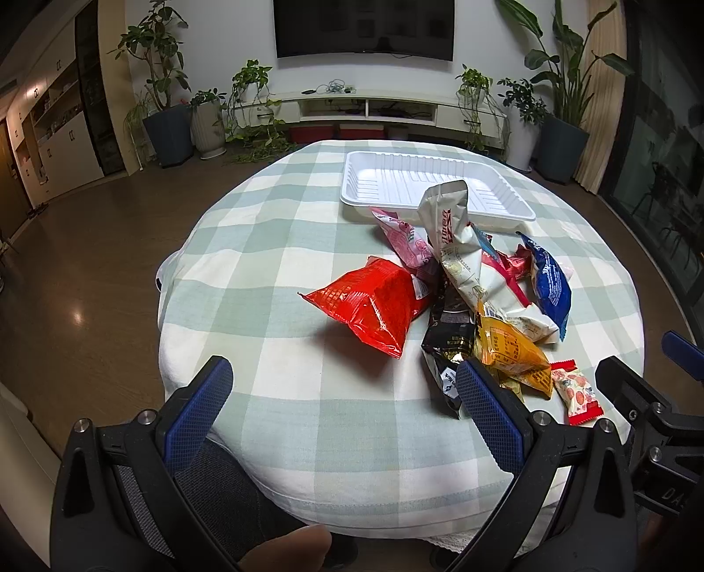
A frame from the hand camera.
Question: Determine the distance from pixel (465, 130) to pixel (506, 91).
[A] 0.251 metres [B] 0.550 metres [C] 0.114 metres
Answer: [B]

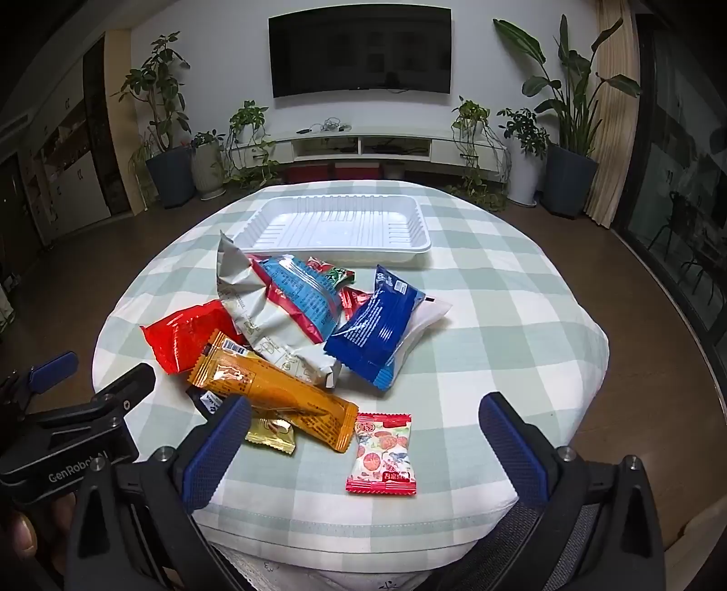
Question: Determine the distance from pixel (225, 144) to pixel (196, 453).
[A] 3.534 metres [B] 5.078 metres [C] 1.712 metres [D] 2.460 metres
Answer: [D]

